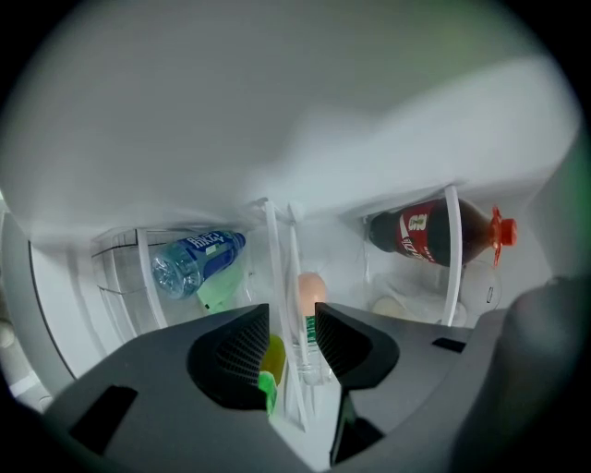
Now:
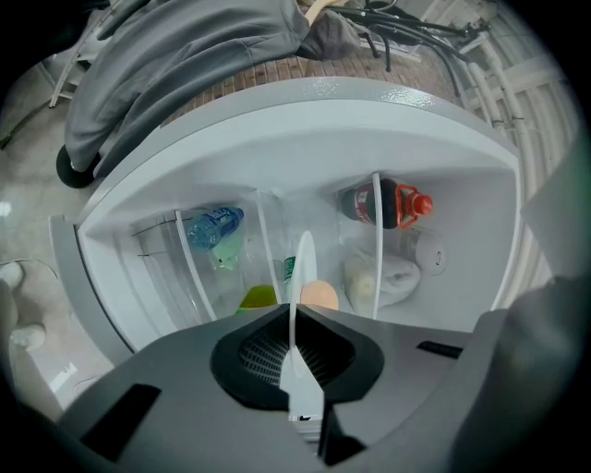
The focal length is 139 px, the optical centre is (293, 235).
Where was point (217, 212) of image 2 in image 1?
[204, 238]
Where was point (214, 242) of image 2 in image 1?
[192, 285]
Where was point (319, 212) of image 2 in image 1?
[341, 242]
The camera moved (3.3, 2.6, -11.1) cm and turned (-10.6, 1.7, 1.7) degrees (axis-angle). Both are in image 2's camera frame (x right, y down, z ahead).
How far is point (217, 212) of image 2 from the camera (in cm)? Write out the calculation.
In image 1: (204, 238)
Lens distortion: too large to triangulate
Depth ≈ 29.5 cm
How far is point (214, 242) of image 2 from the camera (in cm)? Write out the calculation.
In image 1: (192, 285)
Lens distortion: too large to triangulate
Depth ≈ 26.1 cm
